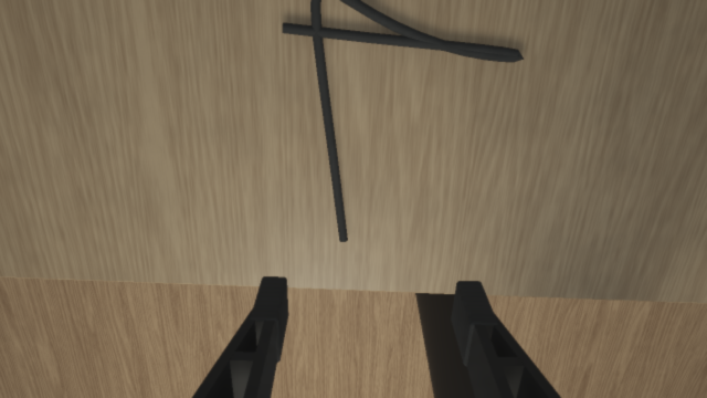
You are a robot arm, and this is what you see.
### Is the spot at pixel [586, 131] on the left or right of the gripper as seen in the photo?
I'm going with right.

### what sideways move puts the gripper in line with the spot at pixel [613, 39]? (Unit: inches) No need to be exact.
7 inches to the right.

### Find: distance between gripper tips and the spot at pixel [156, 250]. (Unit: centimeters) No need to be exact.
Roughly 27 centimeters.

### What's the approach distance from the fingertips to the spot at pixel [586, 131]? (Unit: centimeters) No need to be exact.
19 centimeters in the pointing direction.

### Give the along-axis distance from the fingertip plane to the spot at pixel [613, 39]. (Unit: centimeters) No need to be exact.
19 centimeters in the pointing direction.

